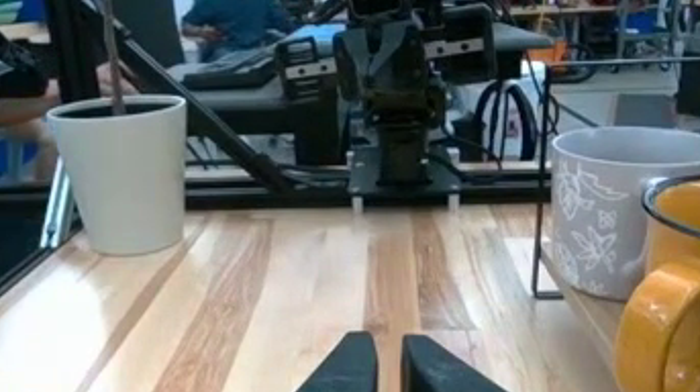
Query: The gripper's maximum opening is 5 cm. Is the white pot at x=121, y=152 narrow enough to go between the fingers? True or false?
Result: False
Query: Horizontal centring check: should the white pot at x=121, y=152 move left or right, with the camera held still?
Result: Right
